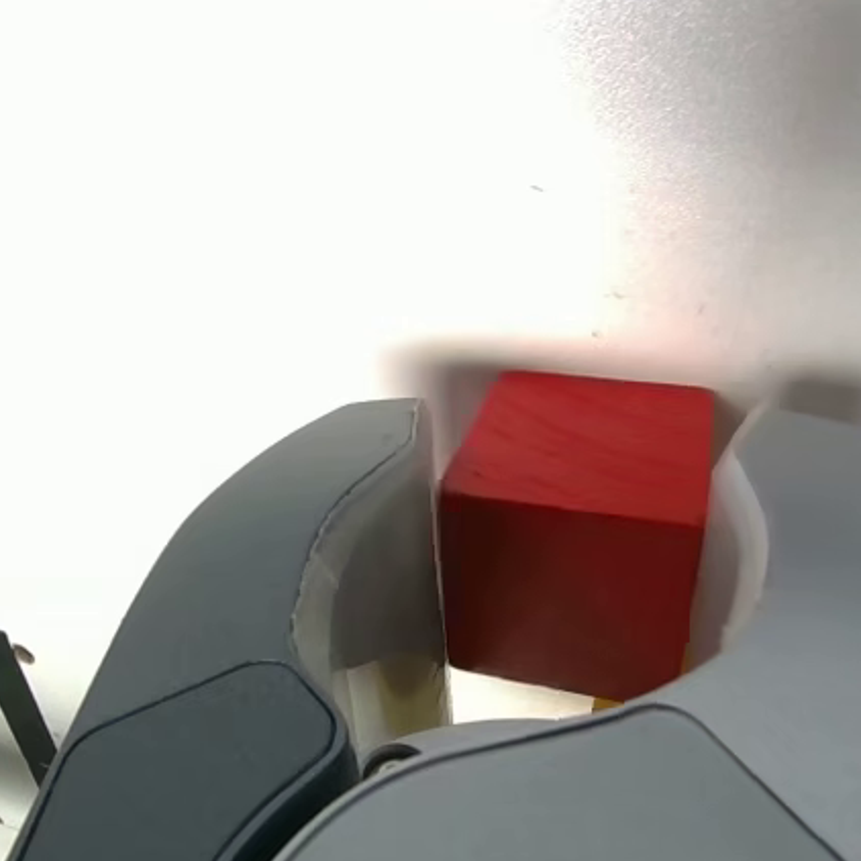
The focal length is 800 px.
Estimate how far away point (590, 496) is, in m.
0.11
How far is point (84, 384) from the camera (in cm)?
18.8
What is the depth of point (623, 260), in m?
0.13
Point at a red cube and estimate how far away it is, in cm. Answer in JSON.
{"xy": [576, 484], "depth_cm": 11.5}
